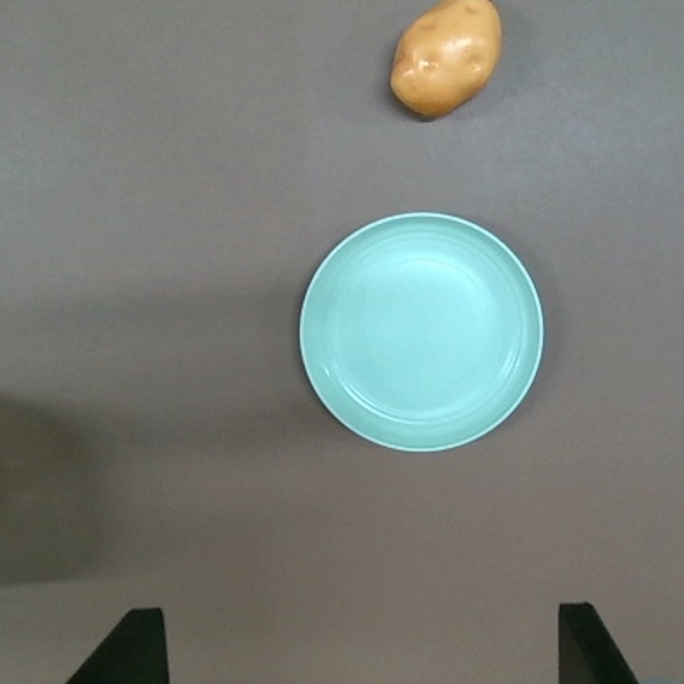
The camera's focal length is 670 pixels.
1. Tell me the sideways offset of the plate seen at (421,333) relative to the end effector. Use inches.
Right 0.6 inches
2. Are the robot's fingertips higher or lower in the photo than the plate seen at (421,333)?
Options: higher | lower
lower
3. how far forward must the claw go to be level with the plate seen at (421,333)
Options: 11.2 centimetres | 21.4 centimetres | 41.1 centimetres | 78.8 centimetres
41.1 centimetres
